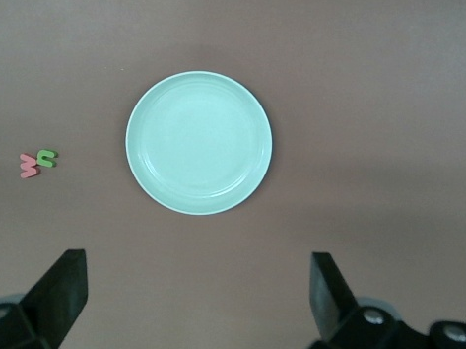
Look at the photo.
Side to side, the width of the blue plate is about 20 centimetres.
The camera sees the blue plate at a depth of 54 centimetres.
